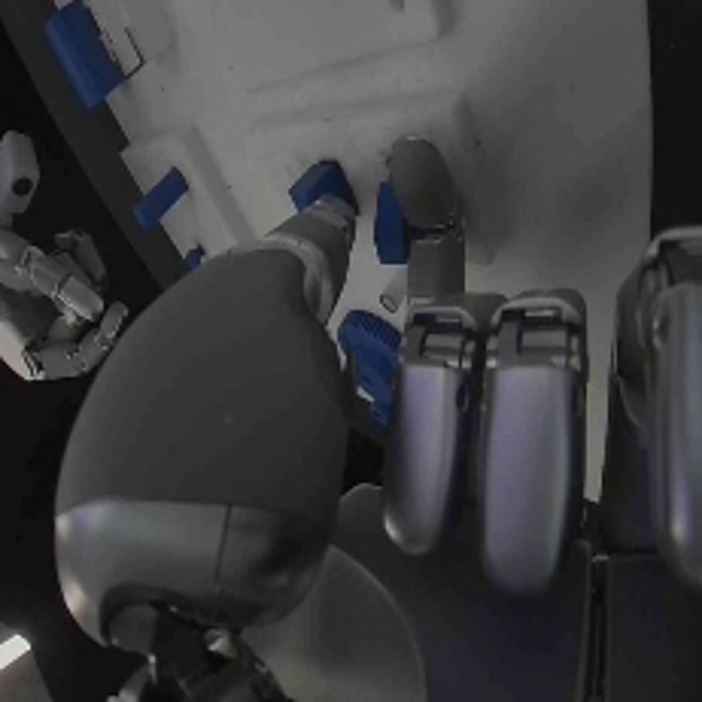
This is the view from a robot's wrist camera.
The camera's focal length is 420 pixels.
Based on this photo, what's the distance between the small blue peg seen at (384, 223) and point (436, 202)? Answer: 0.7 inches.
As seen in the photo, which lies farther from the camera: the small blue peg seen at (384, 223) or point (123, 47)? Answer: Point (123, 47).
Give me the range from the camera to point (308, 135). Answer: 6.0 inches.
Give the range difference of point (457, 168) relative to point (676, 50). Answer: 2.2 inches.
